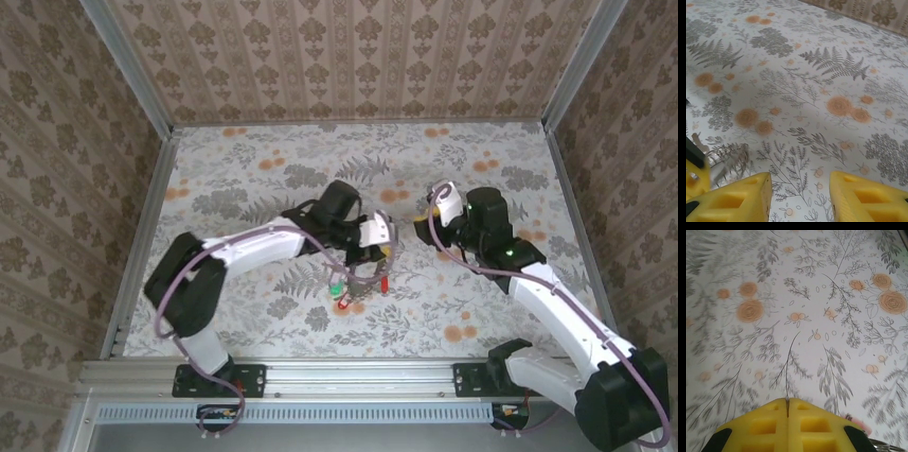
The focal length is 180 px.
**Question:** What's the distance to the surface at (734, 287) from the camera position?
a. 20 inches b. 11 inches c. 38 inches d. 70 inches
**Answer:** b.

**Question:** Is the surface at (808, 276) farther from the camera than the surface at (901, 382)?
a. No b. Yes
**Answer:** b.

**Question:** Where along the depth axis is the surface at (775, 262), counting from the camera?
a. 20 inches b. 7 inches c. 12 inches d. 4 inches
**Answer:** c.

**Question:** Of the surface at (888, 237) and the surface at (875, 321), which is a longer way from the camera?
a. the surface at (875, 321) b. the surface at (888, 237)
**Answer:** b.

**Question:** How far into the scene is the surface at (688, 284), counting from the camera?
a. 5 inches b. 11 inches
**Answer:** b.

